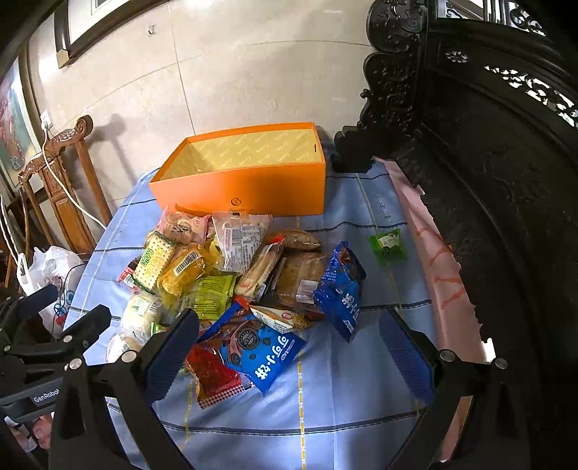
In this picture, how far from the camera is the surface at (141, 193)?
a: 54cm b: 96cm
a: 54cm
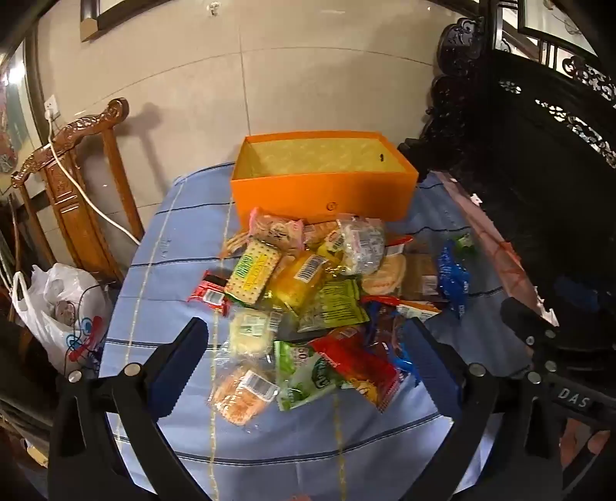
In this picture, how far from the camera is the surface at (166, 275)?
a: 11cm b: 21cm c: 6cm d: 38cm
d: 38cm
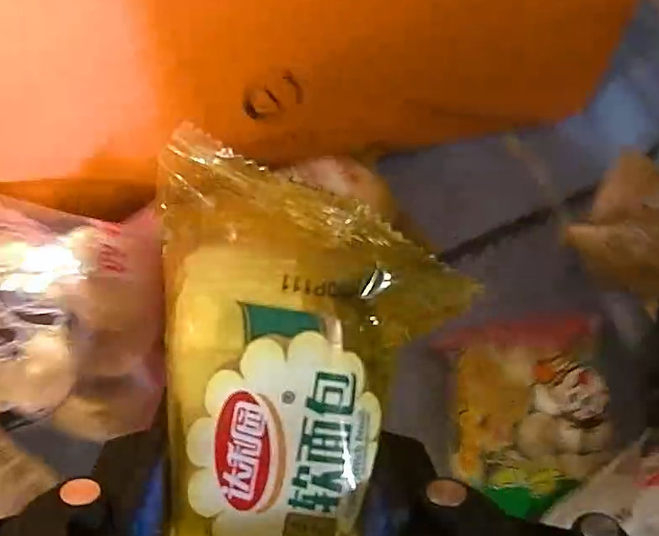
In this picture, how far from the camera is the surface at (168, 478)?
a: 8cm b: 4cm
a: 8cm
